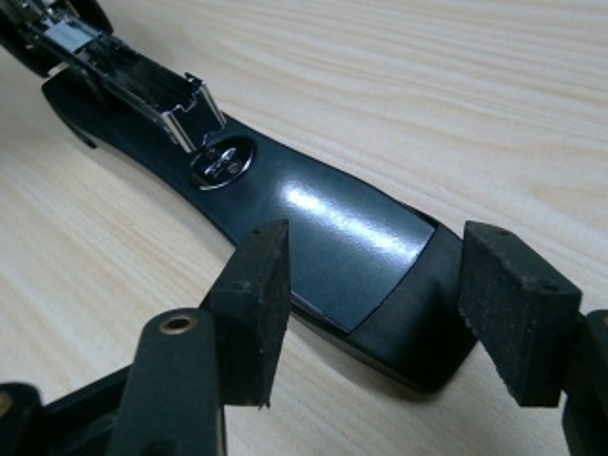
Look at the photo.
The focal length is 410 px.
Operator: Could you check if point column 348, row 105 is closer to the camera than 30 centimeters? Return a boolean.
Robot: True
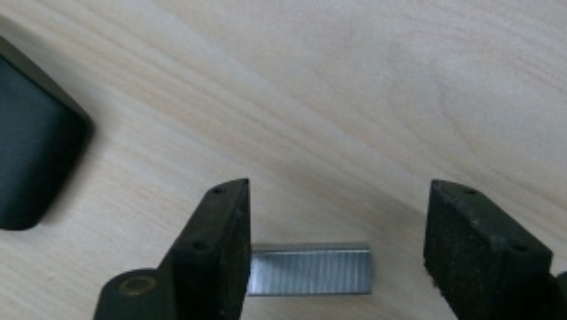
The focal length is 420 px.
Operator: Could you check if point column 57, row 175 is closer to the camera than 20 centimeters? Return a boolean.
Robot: True
